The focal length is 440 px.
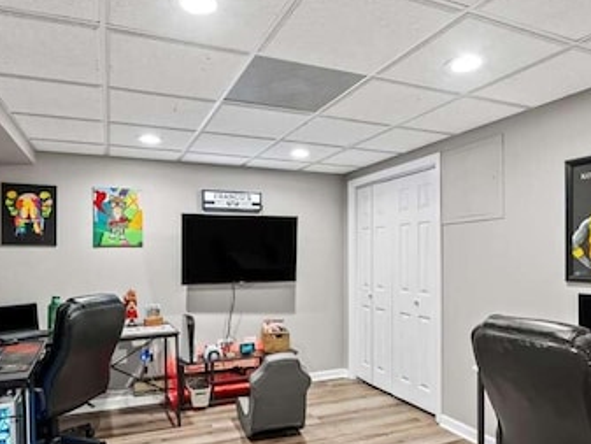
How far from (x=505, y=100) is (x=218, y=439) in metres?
3.15

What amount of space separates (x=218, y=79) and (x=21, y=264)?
2.81 m

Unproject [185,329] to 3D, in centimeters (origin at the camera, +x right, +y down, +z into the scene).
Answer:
(-114, 113, 444)

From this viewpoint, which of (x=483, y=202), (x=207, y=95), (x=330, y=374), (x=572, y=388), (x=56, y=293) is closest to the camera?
(x=572, y=388)

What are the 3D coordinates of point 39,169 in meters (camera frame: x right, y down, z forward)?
(-2.36, -0.46, 4.13)

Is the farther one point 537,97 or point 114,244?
point 114,244

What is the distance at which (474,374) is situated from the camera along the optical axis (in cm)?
328

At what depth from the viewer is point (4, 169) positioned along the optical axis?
159 inches

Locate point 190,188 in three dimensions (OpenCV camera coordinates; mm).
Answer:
(-1094, -318, 4629)

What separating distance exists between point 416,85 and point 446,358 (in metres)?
2.28

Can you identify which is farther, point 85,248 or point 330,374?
point 330,374

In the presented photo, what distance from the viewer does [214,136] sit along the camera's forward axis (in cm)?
360

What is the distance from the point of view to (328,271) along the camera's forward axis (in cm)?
518

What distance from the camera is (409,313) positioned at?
4200mm

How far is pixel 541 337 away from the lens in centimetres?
149

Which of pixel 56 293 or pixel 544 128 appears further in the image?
pixel 56 293

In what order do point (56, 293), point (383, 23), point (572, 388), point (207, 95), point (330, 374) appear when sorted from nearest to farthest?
point (572, 388) < point (383, 23) < point (207, 95) < point (56, 293) < point (330, 374)

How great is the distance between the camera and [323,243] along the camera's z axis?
17.0 feet

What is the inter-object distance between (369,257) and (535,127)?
228 cm

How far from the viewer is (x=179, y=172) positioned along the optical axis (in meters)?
4.60

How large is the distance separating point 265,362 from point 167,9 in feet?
7.73

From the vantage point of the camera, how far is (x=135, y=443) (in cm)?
322

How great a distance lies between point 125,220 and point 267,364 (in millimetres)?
2156
